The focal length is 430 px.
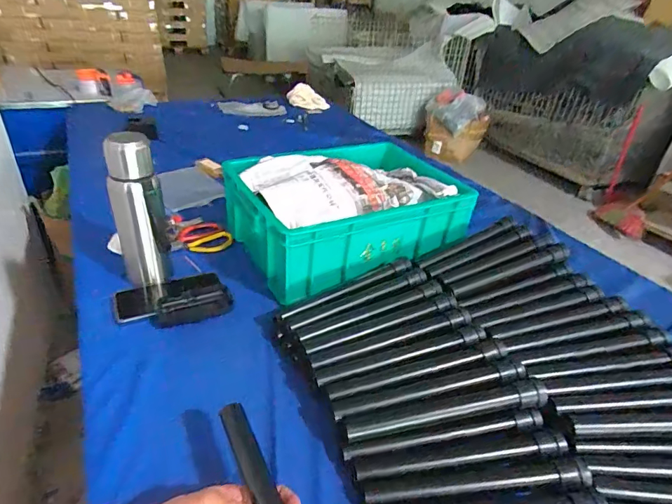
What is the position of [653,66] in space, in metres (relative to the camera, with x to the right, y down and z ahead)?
(1.663, -0.972, 2.237)

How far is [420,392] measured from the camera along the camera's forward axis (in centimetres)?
51.5

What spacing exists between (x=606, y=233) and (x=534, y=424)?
2.284 meters

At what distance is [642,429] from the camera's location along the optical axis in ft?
1.627

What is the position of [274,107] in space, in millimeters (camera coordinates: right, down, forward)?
(-227, -534, 1580)

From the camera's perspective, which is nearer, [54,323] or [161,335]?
[161,335]

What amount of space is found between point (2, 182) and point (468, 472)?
57.13 inches

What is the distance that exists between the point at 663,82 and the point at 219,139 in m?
2.286

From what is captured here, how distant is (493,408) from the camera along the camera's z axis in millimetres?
498

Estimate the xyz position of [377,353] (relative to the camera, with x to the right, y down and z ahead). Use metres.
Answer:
(0.055, 0.133, 0.562)

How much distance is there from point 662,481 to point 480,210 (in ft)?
2.449

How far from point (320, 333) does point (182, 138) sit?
1061 mm

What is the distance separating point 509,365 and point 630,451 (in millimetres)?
153

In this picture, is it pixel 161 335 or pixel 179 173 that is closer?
pixel 161 335

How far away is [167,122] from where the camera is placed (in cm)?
142.1

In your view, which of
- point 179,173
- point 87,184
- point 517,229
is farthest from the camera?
point 87,184

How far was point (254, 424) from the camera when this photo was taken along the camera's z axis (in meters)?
0.502

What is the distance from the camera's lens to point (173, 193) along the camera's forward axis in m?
0.928

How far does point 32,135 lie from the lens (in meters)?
1.493

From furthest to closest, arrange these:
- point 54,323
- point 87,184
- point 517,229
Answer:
point 54,323 → point 87,184 → point 517,229

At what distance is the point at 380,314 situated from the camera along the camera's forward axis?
0.626 metres

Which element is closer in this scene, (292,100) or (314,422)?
(314,422)

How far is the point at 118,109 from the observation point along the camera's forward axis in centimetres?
143.2
